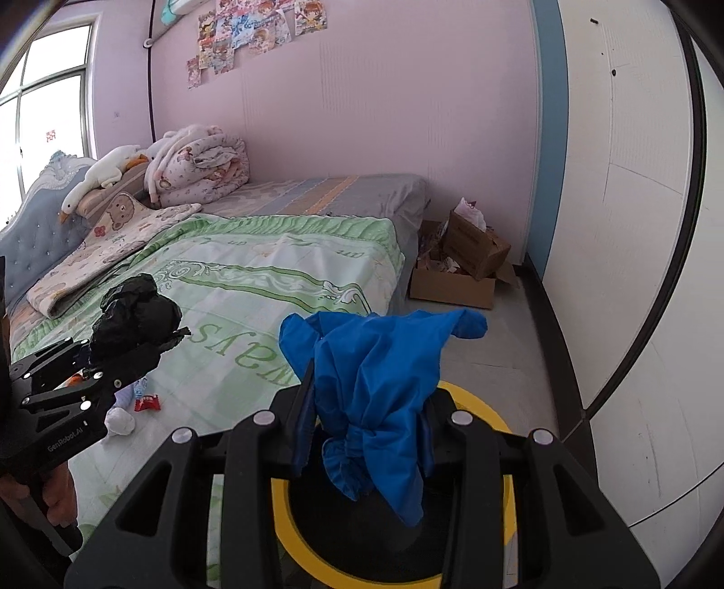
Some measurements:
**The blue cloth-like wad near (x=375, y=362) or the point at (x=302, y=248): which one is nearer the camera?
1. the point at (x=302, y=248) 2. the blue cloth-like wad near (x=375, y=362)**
2

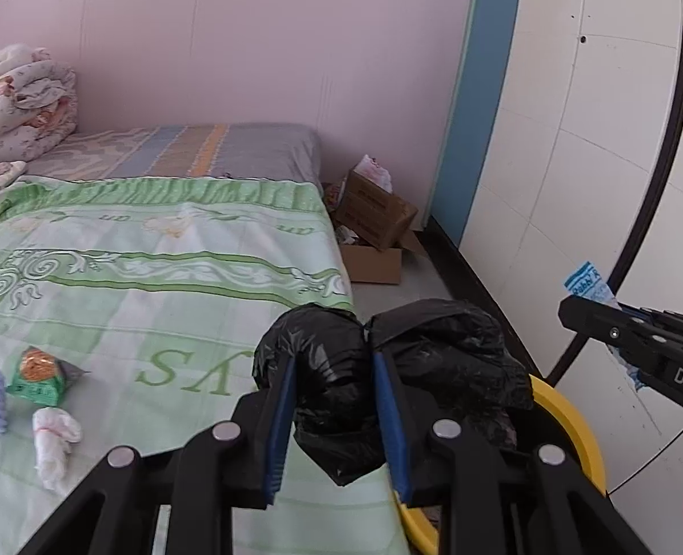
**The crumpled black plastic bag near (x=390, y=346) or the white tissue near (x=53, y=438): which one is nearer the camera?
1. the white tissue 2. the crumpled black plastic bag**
2

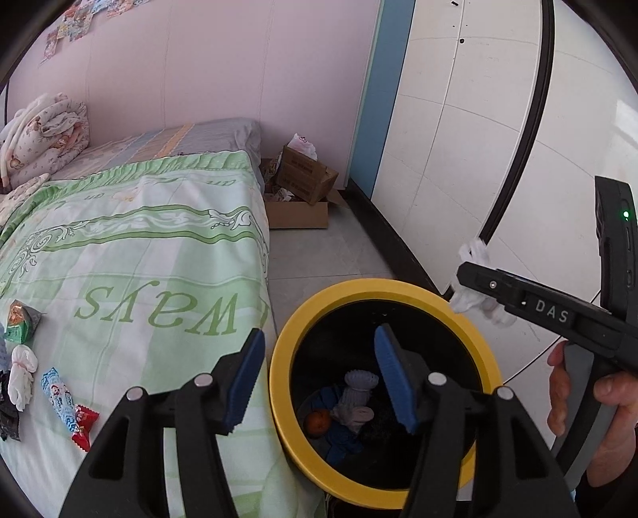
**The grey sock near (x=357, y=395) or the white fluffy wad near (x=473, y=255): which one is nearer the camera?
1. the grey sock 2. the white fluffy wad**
2

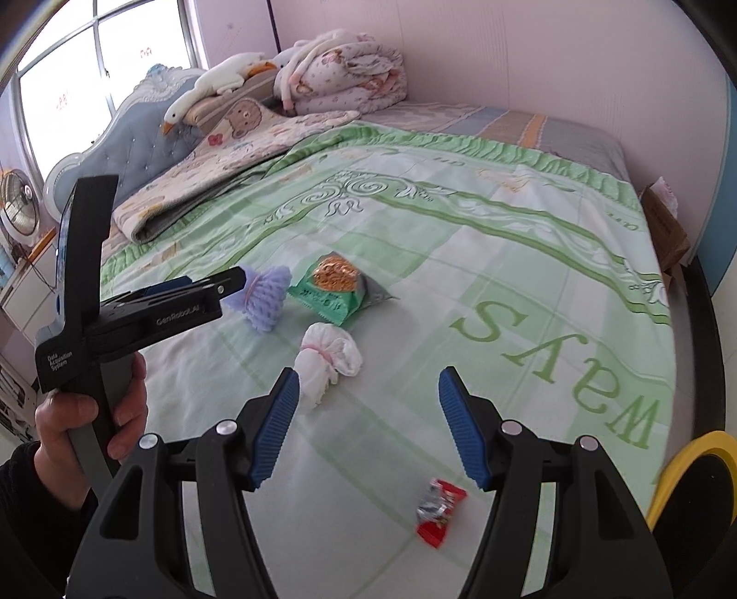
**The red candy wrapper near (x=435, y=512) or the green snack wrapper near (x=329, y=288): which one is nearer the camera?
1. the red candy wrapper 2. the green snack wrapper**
1

